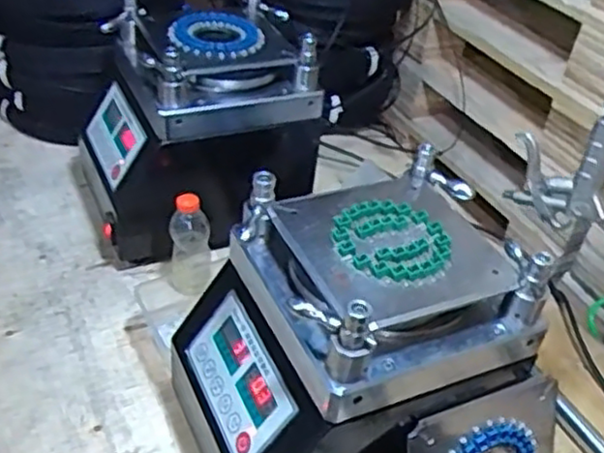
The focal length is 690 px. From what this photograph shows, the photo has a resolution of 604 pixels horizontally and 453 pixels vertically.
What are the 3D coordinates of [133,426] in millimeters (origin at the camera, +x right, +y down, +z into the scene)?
(-185, 220, 751)

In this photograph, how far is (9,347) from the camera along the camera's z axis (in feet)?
2.70

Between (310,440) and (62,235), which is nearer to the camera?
(310,440)

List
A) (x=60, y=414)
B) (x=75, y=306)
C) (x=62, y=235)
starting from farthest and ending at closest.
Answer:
(x=62, y=235) → (x=75, y=306) → (x=60, y=414)

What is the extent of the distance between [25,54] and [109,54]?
5.62 inches

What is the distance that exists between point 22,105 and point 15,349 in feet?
1.48

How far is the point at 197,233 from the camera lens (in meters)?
0.90

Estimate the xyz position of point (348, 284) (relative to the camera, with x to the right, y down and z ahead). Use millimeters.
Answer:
(38, 47, 560)

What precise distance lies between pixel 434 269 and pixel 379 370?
0.10 meters

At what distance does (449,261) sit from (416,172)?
0.13m

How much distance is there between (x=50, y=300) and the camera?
88.6 cm

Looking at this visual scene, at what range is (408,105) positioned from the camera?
1.44 meters

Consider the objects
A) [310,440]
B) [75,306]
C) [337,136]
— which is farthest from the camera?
[337,136]

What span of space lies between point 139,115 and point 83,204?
8.11 inches

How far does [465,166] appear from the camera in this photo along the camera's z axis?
1.27m

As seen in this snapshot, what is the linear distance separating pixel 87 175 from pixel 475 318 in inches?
26.94

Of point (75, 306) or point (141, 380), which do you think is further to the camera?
point (75, 306)

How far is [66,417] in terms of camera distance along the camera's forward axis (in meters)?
0.75

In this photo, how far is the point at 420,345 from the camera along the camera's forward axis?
559 millimetres

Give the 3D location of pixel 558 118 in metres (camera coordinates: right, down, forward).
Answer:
(0.408, -0.170, 1.109)

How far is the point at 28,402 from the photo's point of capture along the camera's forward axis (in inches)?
30.10

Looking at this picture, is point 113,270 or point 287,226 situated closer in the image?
point 287,226

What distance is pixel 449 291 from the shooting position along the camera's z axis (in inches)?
22.06
